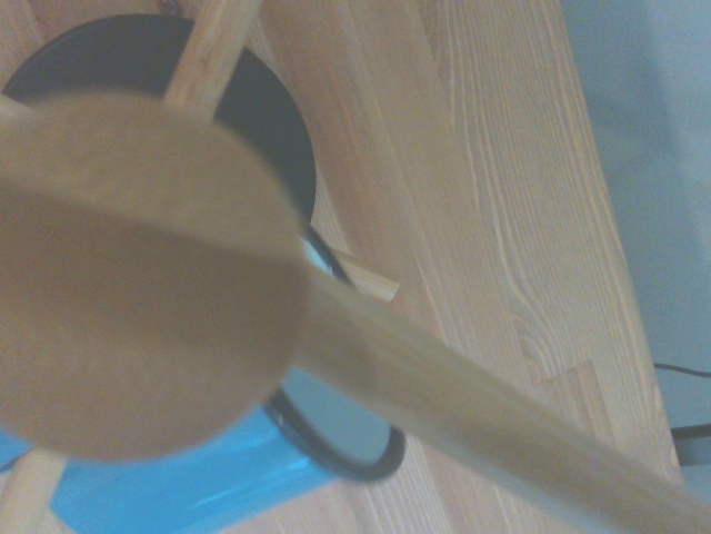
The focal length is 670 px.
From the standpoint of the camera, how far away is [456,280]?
1.316 feet

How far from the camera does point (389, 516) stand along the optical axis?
0.408m

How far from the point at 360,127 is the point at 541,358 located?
184 mm

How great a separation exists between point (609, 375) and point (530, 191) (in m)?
0.134

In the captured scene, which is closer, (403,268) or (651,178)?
(403,268)

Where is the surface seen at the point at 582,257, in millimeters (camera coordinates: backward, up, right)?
(-424, 11, 145)

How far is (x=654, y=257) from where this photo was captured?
2.653 feet

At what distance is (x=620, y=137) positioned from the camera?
79.5 cm

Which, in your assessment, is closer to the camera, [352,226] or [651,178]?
[352,226]

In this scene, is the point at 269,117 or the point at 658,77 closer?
the point at 269,117

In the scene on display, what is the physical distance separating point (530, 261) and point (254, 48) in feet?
0.669

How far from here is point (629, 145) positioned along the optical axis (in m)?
0.791

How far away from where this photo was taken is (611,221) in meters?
0.430

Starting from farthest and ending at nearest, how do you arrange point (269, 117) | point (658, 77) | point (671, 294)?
1. point (671, 294)
2. point (658, 77)
3. point (269, 117)

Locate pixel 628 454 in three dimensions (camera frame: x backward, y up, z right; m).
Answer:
(-0.456, -0.121, 0.185)

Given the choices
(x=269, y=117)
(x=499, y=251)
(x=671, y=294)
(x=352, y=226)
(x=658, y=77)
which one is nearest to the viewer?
(x=269, y=117)

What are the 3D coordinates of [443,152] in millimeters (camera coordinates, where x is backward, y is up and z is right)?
(-389, 71, 53)

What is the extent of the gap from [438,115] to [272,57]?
0.098 metres

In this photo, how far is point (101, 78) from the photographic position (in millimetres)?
325

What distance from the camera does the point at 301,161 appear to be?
354 mm

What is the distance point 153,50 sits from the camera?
0.330 meters

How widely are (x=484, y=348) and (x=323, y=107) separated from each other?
17.4cm

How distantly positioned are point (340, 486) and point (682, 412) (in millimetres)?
572
